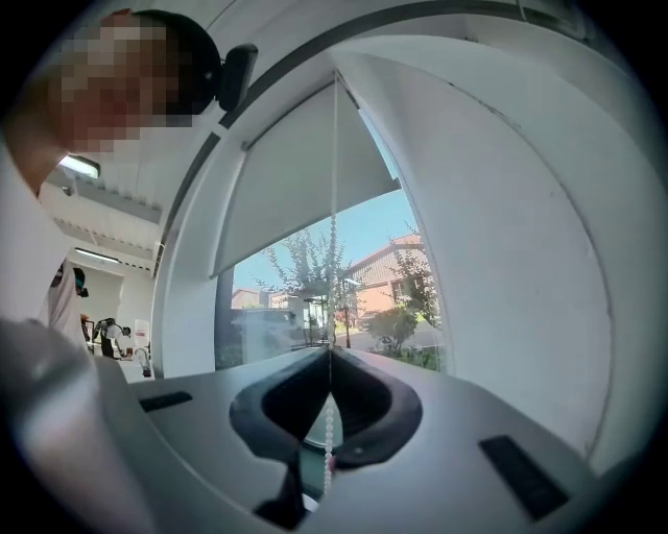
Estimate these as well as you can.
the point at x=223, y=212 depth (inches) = 28.7
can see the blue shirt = No.
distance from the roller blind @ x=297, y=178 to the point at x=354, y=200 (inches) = 9.5
